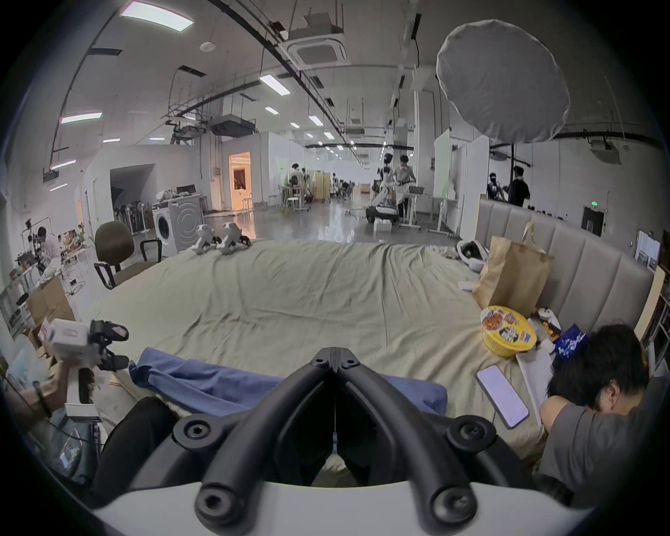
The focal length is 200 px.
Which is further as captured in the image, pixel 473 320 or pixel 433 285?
pixel 433 285

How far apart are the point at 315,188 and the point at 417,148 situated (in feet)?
12.442

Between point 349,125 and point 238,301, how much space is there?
26.713 ft

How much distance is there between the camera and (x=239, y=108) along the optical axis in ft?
17.098

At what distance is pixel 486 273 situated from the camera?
1.709 feet

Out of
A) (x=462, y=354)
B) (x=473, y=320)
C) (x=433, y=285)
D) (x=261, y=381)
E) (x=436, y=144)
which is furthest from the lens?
(x=436, y=144)

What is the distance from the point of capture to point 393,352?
1.384 feet

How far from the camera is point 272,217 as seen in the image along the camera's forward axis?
518.5 cm

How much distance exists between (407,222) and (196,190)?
24.943 feet

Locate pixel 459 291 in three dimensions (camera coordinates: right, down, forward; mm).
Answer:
(473, 88, 656)

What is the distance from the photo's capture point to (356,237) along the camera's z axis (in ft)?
11.048

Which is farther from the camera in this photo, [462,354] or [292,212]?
[292,212]

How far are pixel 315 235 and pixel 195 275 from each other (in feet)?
9.252

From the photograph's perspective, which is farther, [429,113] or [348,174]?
[348,174]

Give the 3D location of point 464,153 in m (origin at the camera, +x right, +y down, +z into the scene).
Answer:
(2.315, -2.065, 2.666)

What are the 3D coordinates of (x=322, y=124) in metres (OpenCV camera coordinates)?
(-0.462, -5.447, 6.237)

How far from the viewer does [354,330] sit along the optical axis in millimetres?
494

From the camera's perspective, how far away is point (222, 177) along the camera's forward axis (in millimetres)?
6578

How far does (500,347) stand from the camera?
34.6 cm

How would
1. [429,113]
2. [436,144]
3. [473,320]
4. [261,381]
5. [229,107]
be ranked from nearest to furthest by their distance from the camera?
[261,381] < [473,320] < [436,144] < [429,113] < [229,107]

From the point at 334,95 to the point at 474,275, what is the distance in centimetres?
845.8

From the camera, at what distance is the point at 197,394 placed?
0.270 meters

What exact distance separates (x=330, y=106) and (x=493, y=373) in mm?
8784
